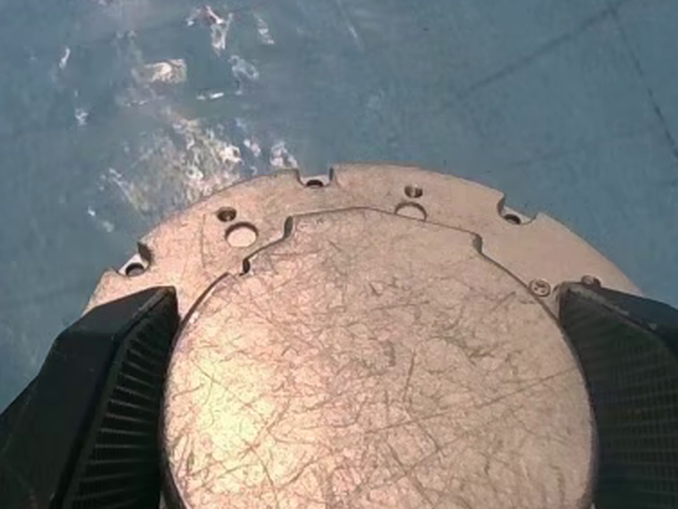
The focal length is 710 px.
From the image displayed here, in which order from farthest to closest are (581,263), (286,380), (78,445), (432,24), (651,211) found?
(432,24) → (651,211) → (581,263) → (286,380) → (78,445)

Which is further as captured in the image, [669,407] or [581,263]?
[581,263]

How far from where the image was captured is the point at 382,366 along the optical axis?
0.09m

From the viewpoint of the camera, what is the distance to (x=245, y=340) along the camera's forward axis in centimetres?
9.3

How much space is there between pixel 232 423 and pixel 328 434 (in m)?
0.01

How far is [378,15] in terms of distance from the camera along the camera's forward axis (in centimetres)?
19.5

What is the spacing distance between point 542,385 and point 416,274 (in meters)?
0.02

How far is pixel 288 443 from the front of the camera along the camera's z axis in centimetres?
8.4

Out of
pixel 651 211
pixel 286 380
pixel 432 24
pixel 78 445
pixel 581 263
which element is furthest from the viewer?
pixel 432 24

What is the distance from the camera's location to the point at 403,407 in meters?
0.09

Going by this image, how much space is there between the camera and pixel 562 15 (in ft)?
0.65

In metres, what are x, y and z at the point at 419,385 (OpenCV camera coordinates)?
(0.010, 0.016, 0.089)

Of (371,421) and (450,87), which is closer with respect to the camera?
(371,421)

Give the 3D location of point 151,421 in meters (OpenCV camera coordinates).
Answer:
(-0.022, 0.020, 0.084)

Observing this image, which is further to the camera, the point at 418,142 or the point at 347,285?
the point at 418,142

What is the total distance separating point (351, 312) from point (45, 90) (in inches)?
4.65

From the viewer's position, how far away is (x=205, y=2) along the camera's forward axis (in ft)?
0.63

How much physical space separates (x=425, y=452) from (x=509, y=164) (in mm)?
104

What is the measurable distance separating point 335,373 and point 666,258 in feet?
0.34

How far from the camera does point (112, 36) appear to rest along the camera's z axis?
0.18 metres

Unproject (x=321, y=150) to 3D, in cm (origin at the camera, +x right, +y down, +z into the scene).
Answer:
(-0.5, -2.5, 17.1)

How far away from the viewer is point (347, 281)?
9.9 centimetres

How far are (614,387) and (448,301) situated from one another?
2.3cm
